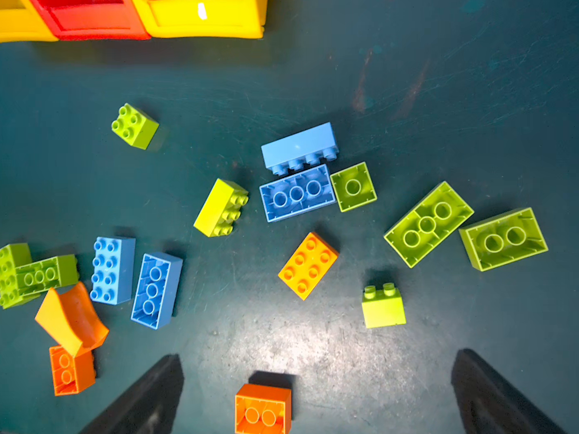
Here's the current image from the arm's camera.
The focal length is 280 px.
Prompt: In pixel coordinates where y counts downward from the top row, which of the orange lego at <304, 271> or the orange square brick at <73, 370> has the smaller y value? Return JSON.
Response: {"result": "the orange lego"}

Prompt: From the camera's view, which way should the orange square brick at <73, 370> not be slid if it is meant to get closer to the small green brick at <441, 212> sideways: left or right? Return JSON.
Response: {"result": "left"}

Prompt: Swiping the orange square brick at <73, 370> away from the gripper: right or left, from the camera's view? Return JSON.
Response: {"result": "left"}

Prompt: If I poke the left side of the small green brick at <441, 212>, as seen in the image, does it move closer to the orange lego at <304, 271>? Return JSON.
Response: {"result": "no"}

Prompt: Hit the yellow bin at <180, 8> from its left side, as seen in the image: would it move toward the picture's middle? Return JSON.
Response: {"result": "yes"}

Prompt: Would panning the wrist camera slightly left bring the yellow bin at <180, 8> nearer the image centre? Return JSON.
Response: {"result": "yes"}

